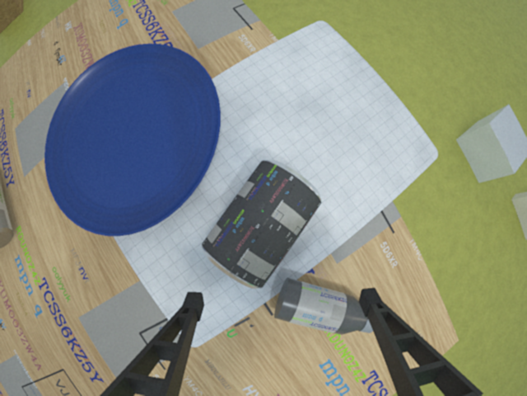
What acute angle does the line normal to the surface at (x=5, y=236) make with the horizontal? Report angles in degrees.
1
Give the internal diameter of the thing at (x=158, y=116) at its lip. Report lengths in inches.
10.1
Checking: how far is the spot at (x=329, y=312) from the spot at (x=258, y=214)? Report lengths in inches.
4.8
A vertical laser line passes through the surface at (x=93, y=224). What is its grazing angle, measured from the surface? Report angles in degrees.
58
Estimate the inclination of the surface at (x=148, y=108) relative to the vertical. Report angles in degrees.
90
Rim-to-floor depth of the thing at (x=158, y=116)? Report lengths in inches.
0.7
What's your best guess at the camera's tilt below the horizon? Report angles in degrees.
83
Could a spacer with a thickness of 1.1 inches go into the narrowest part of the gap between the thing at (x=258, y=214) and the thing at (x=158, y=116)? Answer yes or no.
yes
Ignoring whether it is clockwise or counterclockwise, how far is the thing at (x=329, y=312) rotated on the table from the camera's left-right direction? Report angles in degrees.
18
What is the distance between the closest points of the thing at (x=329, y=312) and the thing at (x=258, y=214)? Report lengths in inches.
0.7
